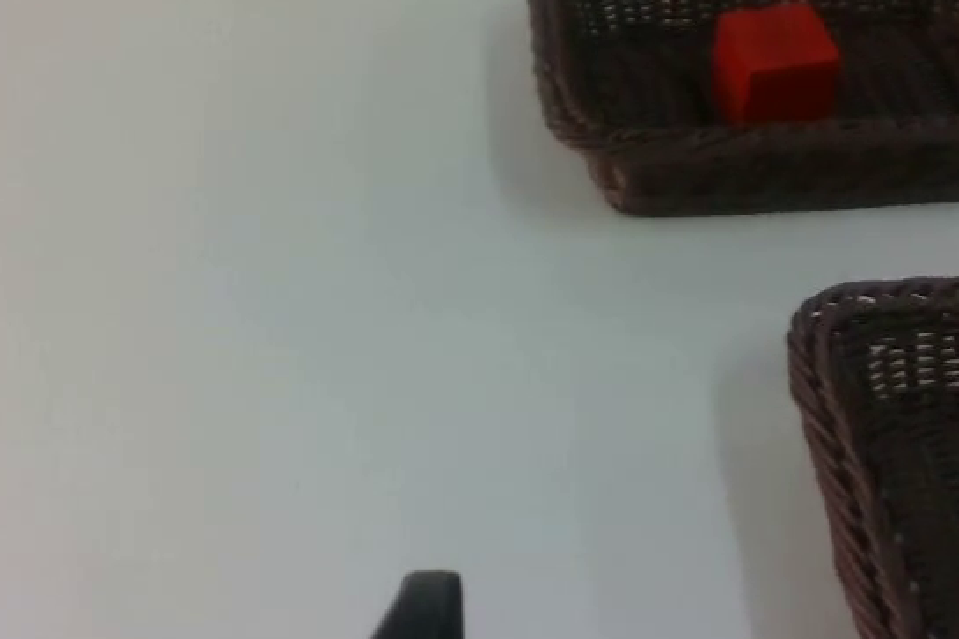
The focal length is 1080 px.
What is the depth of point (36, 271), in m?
0.56
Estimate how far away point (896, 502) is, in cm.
44.2
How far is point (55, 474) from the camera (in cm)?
47.6
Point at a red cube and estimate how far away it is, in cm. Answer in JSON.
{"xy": [771, 64], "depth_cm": 53.7}
